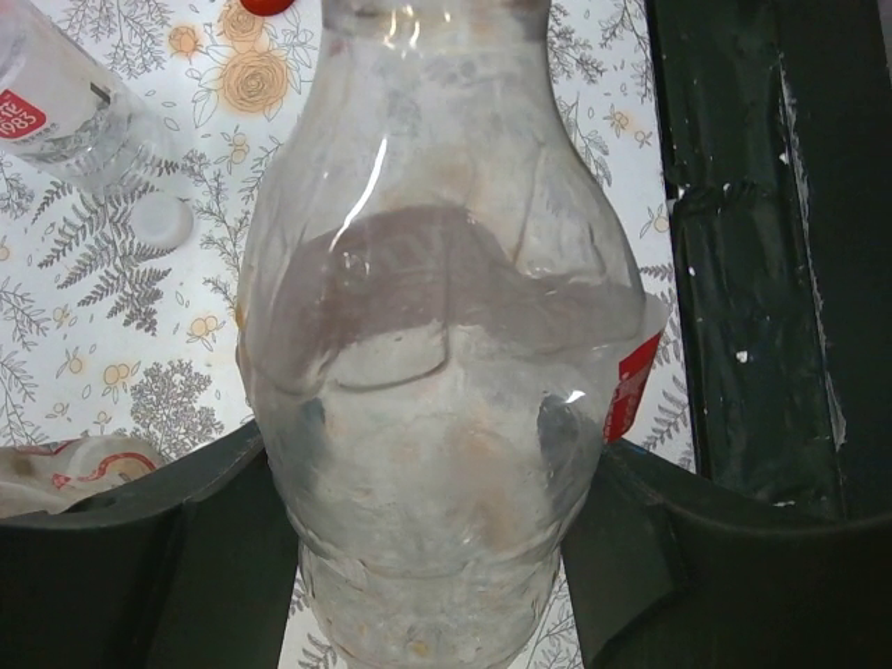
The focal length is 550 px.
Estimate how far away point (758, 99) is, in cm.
30.3
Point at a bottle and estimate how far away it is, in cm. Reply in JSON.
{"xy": [478, 390], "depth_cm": 7.7}
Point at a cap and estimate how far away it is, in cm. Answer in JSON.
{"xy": [159, 215], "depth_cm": 31.6}
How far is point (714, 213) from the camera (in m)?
0.30
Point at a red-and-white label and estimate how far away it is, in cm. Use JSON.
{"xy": [25, 117], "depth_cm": 24.2}
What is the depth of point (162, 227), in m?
0.32
